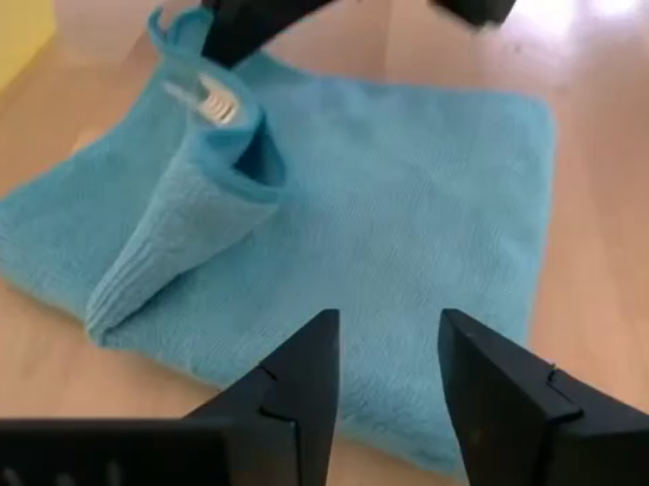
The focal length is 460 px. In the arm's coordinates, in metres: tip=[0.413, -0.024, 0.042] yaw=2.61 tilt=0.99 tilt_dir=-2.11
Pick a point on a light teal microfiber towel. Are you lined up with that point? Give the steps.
Light teal microfiber towel: pixel (353, 202)
Going straight down, the gripper lands at: (380, 386)
Gap right in the image ≈ -0.007 m
Gap up in the image ≈ 0.075 m
Image right, in the arm's axes = (cos(yaw), sin(yaw)) = (cos(2.61), sin(2.61)) = (-0.862, 0.507)
Image up, in the arm's axes = (-sin(yaw), cos(yaw)) = (-0.507, -0.862)
Move = gap right · image right + gap up · image up = -0.007 · (-0.862, 0.507) + 0.075 · (-0.507, -0.862) = (-0.032, -0.068) m
Target = tip + move = (0.413, -0.024) + (-0.032, -0.068) = (0.381, -0.092) m
Distance to move = √((-0.032)² + (-0.068)²) = 0.075 m
Lined up (within 0.02 m)? 0.075 ≥ 0.02, so no
